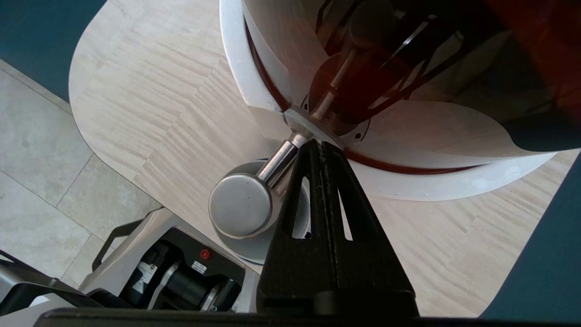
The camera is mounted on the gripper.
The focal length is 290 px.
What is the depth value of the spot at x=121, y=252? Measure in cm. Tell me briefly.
93.0 cm.
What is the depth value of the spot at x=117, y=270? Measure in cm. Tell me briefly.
91.5 cm.
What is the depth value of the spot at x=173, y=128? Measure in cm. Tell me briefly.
39.1 cm.
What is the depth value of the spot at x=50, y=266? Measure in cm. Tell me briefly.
124.2 cm.
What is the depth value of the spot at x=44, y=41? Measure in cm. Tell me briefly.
73.1 cm.
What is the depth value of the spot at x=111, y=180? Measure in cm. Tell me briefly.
126.3 cm.
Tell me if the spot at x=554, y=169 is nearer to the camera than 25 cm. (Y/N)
N
